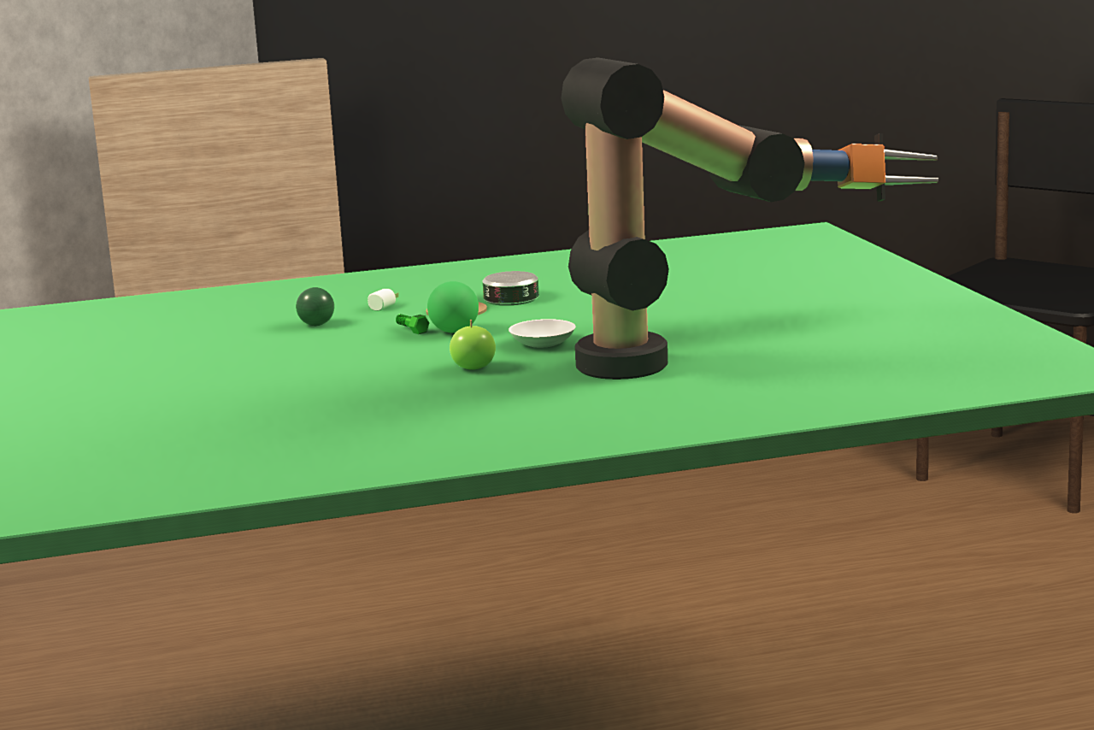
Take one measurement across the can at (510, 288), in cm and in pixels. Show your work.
Real span ≈ 8.2 cm
Endpoints: (483, 288), (538, 288)
Apparent span = 538 - 483 = 55 px
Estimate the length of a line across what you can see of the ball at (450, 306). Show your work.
Real span ≈ 7.2 cm
Endpoints: (429, 317), (475, 295)
Apparent span = sqrt((475 - 429)^2 + (317 - 295)^2) = 51 px
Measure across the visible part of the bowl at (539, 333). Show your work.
Real span ≈ 8.5 cm
Endpoints: (512, 335), (573, 331)
Apparent span = sqrt((573 - 512)^2 + (335 - 331)^2) = 61 px
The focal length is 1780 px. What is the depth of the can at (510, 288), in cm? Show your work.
Depth = focal length * real span / apparent span = 1780 * 8.2 / 55 = 265.4 cm
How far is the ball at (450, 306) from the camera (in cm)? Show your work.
Depth = focal length * real span / apparent span = 1780 * 7.2 / 51 = 251.3 cm
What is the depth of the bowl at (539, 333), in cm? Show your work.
Depth = focal length * real span / apparent span = 1780 * 8.5 / 61 = 248.0 cm
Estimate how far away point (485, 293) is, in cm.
269.2
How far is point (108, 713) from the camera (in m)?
3.268
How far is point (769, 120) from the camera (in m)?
5.031
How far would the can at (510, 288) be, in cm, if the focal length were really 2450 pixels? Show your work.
Depth = focal length * real span / apparent span = 2450 * 8.2 / 55 = 365.3 cm
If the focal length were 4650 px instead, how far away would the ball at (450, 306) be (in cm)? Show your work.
Depth = focal length * real span / apparent span = 4650 * 7.2 / 51 = 656.5 cm
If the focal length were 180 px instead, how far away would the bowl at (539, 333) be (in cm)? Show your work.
Depth = focal length * real span / apparent span = 180 * 8.5 / 61 = 25.1 cm
